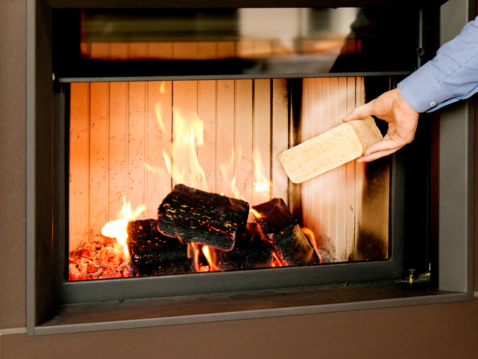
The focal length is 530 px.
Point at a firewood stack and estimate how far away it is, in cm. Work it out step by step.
Position in the image: (215, 235)
Endpoints: (128, 235), (305, 236)
Span in pixels = √((305 − 128)² + (236 − 235)²) = 177 px
True span ≈ 31.1 cm
Depth = focal length × true span / span in pixels = 530 × 31.1 / 177 = 93.1 cm
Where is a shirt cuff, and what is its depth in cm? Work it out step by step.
Position in the image: (422, 90)
Endpoints: (405, 78), (441, 106)
Span in pixels = √((441 − 405)² + (106 − 78)²) = 46 px
True span ≈ 7.2 cm
Depth = focal length × true span / span in pixels = 530 × 7.2 / 46 = 83.0 cm
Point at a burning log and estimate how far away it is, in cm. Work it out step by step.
Position in the image: (202, 217)
Endpoints: (157, 210), (245, 224)
Span in pixels = √((245 − 157)² + (224 − 210)²) = 89 px
True span ≈ 15.4 cm
Depth = focal length × true span / span in pixels = 530 × 15.4 / 89 = 91.7 cm
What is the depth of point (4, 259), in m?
0.79
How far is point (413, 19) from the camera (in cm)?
91.7
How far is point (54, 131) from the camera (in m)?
0.85
